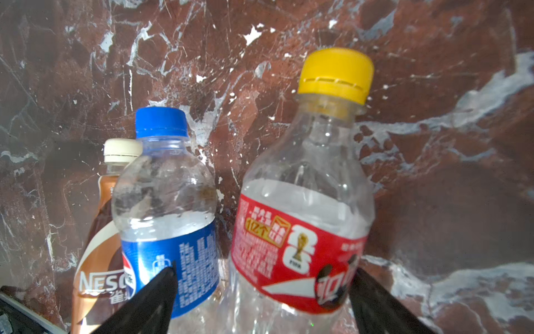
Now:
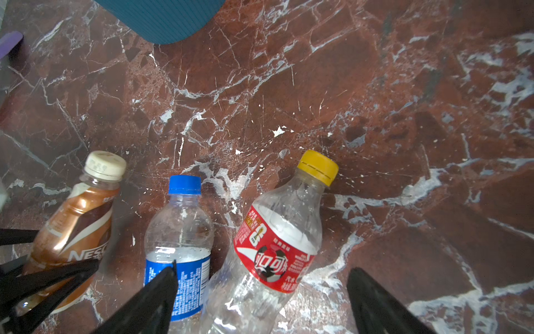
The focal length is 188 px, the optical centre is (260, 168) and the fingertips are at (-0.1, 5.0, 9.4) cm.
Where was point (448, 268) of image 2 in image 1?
[525, 222]
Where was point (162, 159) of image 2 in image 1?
[112, 104]
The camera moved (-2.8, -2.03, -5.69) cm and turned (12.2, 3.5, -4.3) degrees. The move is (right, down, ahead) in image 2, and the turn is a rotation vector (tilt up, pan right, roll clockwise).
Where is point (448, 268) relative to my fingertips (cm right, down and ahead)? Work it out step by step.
Match in image 1: (525, 222)
Lens distortion: small
With the camera's turn undone = (525, 222) rotated by (-12.2, -3.5, 4.3) degrees = (510, 283)
Disparity in x = 510 − 448 = 62 px
Pixels from centre = 510 − 260 = 250 px
Depth = (focal length × move right − pixels from centre × move ahead) ÷ disparity = (188 × (-2.8) − 250 × (-5.69)) ÷ 62 = (-526.4 − (-1422.5)) ÷ 62 = 896.1 ÷ 62 = 14.5 cm
Right of the camera ≈ 14.6 cm
Down from the camera ≈ 7.2 cm
From the fingertips = (right, down, depth) − fingertips = (14.6, 7.2, 14.5) − (-0.1, 5.0, 9.4) = (14.7, 2.2, 5.1) cm
Between the fingers? no
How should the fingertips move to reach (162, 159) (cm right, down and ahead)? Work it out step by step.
Match in image 1: (112, 104)
Lens distortion: small
With the camera's turn undone = (112, 104) rotated by (-12.2, -3.5, 4.3) degrees = (105, 133)
Disparity in x = 105 − 162 = -57 px
Pixels from centre = 105 − 260 = -155 px
Depth = (focal length × move right − pixels from centre × move ahead) ÷ disparity = (188 × (-2.8) − (-155) × (-5.69)) ÷ (-57) = (-526.4 − 881.95) ÷ (-57) = -1408.35 ÷ (-57) = 24.7 cm
Right of the camera = (x − centre x) × depth ÷ focal length = (162 − 260) × 24.7 ÷ 188 = -12.9 cm
Down from the camera = (y − centre y) × depth ÷ focal length = (159 − 168) × 24.7 ÷ 188 = -1.2 cm
From the fingertips = (right, down, depth) − fingertips = (-12.9, -1.2, 24.7) − (-0.1, 5.0, 9.4) = (-12.8, -6.2, 15.3) cm
Between the fingers? no
